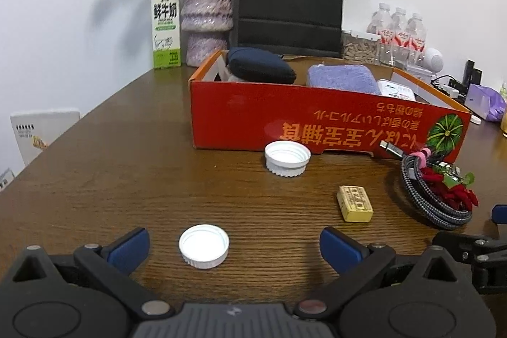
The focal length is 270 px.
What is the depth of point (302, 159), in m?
0.237
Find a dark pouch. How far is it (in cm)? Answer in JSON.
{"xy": [260, 65], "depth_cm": 26.8}
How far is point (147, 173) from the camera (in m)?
0.244
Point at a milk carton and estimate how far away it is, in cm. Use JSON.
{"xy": [165, 27], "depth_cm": 62.0}
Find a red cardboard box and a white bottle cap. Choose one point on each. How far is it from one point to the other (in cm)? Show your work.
Red cardboard box: at (309, 117), depth ~ 24.9 cm
White bottle cap: at (204, 245), depth ~ 15.9 cm
Offset across the image ~ 13.1 cm
Depth offset = 24.9 - 15.9 = 9.0 cm
Distance = sqrt(offset across the image**2 + depth offset**2) = sqrt(13.1**2 + 9.0**2) = 15.9 cm
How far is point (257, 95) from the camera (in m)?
0.242
